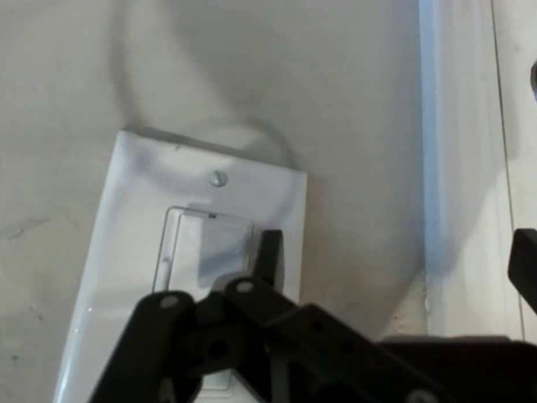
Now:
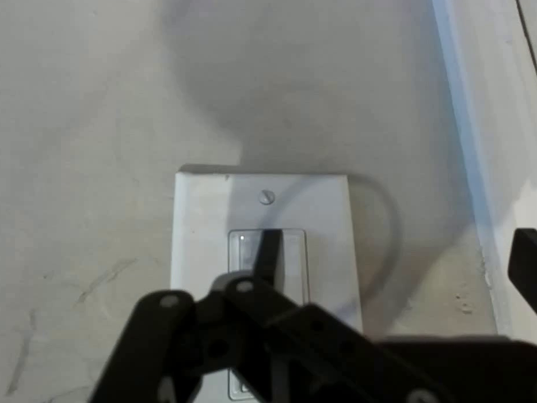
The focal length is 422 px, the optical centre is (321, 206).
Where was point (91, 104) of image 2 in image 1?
[31, 31]
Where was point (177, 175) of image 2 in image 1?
[119, 134]
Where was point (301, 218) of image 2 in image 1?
[251, 208]
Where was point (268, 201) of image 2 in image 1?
[219, 183]
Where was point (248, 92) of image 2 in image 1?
[219, 63]
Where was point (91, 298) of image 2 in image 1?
out of view
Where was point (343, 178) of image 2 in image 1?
[303, 176]
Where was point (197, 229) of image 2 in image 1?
[132, 198]
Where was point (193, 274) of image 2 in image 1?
[121, 250]
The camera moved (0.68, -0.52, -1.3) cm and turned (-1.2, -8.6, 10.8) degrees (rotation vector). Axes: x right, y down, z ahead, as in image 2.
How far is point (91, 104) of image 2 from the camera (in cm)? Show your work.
Match in image 1: (31, 31)
Lens distortion: small
With the camera's turn undone = (31, 31) rotated by (1.2, 8.6, -10.8) degrees = (89, 84)
Parallax in y = 84 - 104 = -20 px
Pixels from centre = 84 - 206 = -122 px
Depth = (focal length * move down - pixels from centre * move ahead) / parallax = (422 * (-0.52) - (-122) * (-1.3)) / (-20) = (-219.44 - 158.6) / (-20) = -378.04 / (-20) = 18.9 cm
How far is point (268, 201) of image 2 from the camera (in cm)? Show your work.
Match in image 1: (219, 183)
Lens distortion: small
With the camera's turn undone = (219, 183) rotated by (1.2, 8.6, -10.8) degrees = (281, 188)
Parallax in x = 281 - 268 = 13 px
Pixels from centre = 281 - 321 = -40 px
Depth = (focal length * move right - pixels from centre * move ahead) / parallax = (422 * 0.68 - (-40) * (-1.3)) / 13 = (286.96 - 52) / 13 = 234.96 / 13 = 18.1 cm
